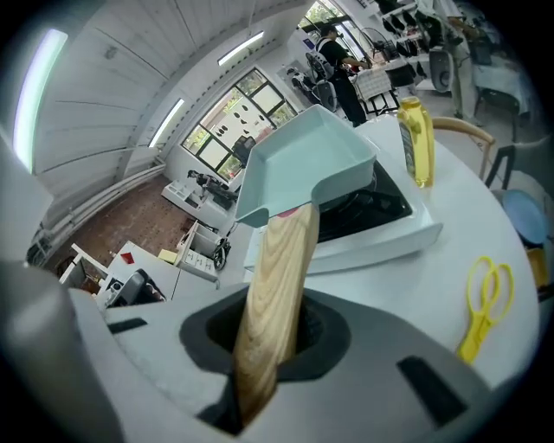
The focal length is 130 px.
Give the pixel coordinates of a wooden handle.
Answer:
[277, 278]

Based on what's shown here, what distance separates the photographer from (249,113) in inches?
140.78

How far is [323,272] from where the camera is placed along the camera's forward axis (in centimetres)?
23.1

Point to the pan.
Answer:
(303,169)

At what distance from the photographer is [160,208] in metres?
2.905

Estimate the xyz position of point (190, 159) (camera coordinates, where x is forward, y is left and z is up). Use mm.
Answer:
(3810, 2848, 2108)

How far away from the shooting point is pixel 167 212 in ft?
9.951

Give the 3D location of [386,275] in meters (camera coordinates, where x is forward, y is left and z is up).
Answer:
(0.152, -0.170, -0.082)

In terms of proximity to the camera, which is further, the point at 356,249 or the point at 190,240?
the point at 190,240

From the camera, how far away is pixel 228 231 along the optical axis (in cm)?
323.8

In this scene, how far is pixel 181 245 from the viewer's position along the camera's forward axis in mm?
2268

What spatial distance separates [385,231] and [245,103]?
516.5cm

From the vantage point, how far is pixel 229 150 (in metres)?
4.046

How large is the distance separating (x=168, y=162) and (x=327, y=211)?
5.462 meters

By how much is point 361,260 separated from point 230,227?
3410 mm

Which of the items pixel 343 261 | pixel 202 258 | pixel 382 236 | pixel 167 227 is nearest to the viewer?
pixel 382 236

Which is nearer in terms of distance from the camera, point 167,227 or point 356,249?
point 356,249

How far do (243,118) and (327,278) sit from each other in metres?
4.972

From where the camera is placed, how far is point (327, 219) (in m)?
0.189
